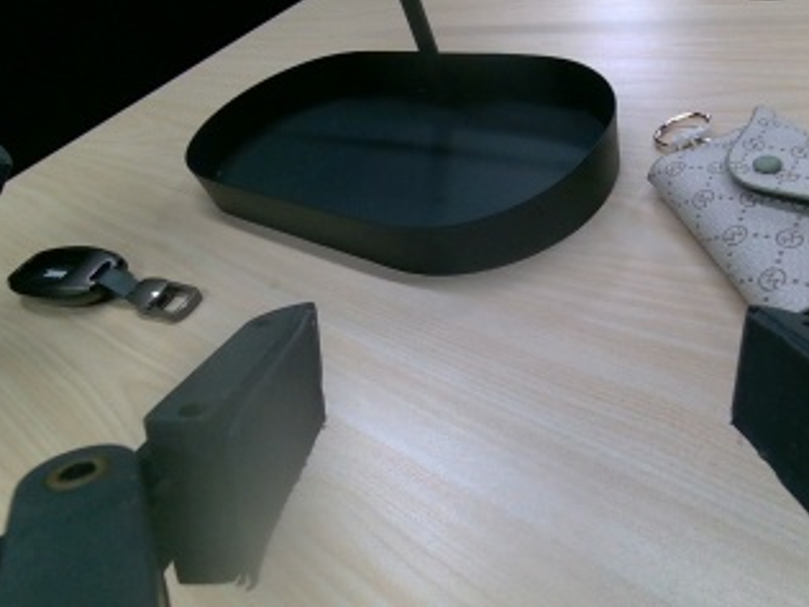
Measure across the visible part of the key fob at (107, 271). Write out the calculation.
True span ≈ 2.9 cm
Endpoints: (103, 301), (110, 252)
Span in pixels = √((110 − 103)² + (301 − 252)²) = 49 px
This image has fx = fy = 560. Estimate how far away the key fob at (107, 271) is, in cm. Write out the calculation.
Depth = focal length × true span ÷ span in pixels = 560 × 2.9 ÷ 49 = 33.1 cm
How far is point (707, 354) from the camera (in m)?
0.196
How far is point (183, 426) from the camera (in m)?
0.064
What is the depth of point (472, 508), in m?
0.179
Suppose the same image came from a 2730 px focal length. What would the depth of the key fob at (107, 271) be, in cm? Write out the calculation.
Depth = focal length × true span ÷ span in pixels = 2730 × 2.9 ÷ 49 = 161.6 cm
